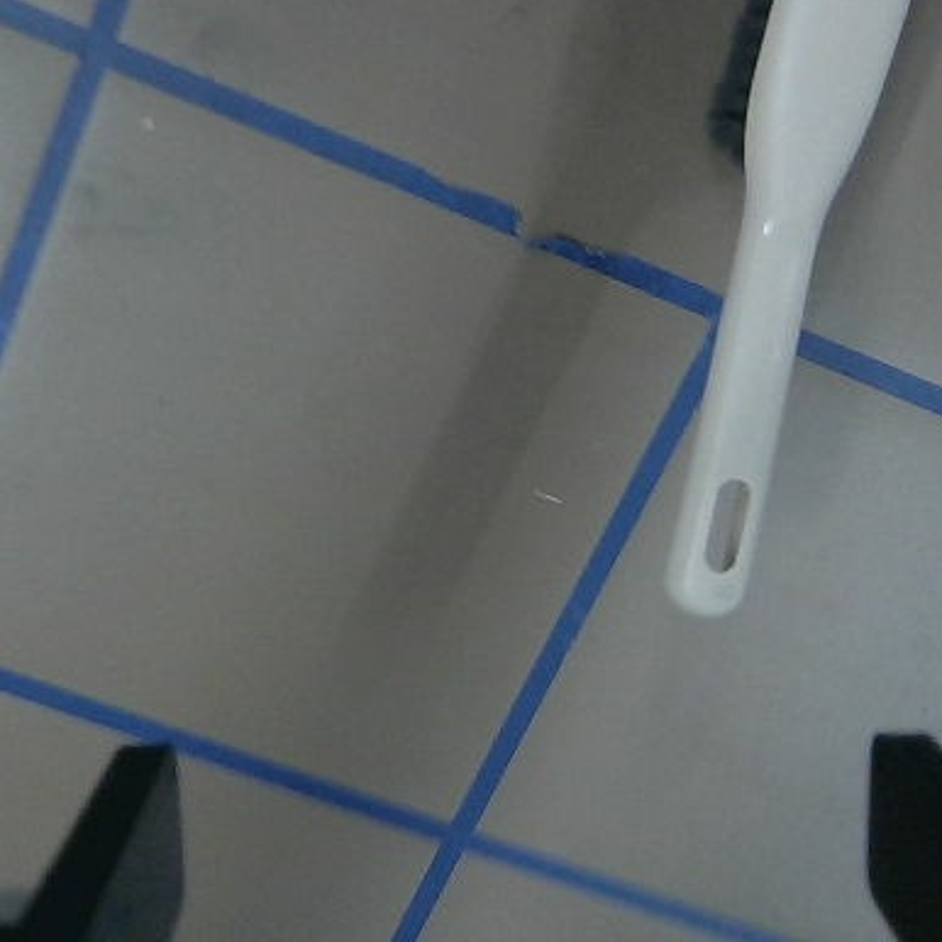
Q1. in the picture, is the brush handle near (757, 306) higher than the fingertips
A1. yes

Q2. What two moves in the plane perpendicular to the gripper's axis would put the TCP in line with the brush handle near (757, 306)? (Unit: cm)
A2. right by 8.8 centimeters; up by 5.6 centimeters

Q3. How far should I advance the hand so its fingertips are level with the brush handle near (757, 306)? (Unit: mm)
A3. roughly 198 millimeters

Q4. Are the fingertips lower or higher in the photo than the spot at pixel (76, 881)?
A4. higher

